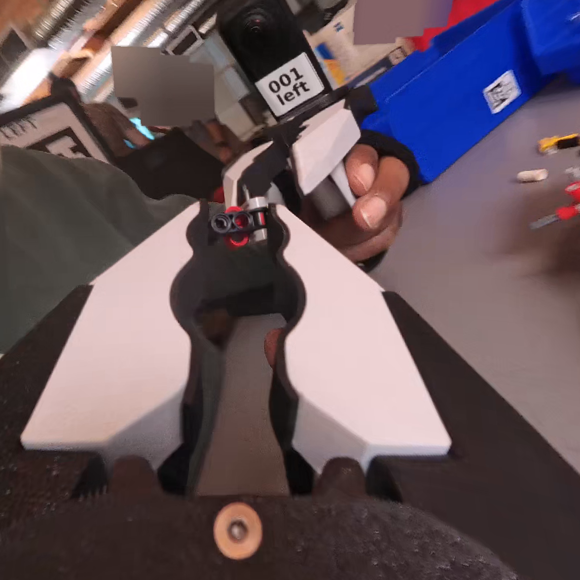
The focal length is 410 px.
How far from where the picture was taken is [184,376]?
0.074 metres

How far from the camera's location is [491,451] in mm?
69

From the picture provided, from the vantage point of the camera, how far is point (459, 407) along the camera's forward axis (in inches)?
2.96

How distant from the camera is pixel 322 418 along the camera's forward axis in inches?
2.81

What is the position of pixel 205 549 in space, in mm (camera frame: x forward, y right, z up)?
(51, -11, -30)

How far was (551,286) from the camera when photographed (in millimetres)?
239

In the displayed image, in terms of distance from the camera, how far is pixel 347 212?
0.252 m

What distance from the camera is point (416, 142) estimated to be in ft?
1.402

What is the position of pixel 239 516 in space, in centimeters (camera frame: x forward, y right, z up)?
(5.5, -0.7, -2.8)

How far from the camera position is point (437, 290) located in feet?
0.958

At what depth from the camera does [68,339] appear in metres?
0.077

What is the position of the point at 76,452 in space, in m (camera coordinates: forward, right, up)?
(0.061, -0.033, -0.024)
